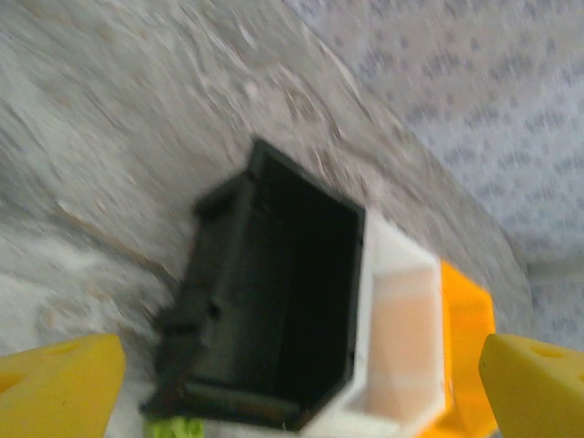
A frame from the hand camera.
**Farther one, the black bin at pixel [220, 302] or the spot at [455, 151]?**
the spot at [455, 151]

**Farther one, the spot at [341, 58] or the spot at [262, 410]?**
the spot at [341, 58]

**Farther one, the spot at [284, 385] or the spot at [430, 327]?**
the spot at [430, 327]

